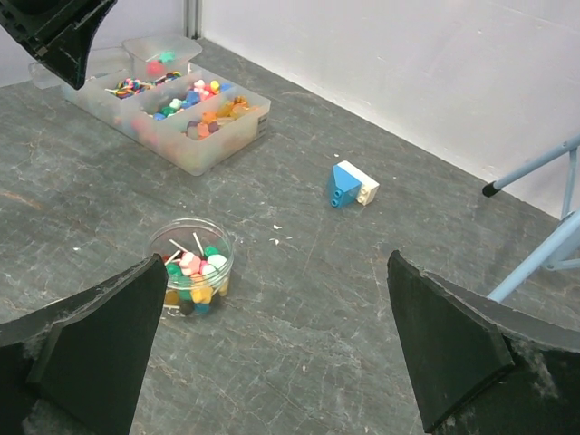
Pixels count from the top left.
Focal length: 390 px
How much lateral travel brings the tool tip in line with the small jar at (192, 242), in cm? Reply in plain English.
The side-to-side move that centers the gripper on the small jar at (192, 242) is 9.8 cm left.
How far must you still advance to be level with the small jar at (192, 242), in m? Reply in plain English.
Along the tool axis, the small jar at (192, 242) sits beyond the tool tip by 0.179 m.
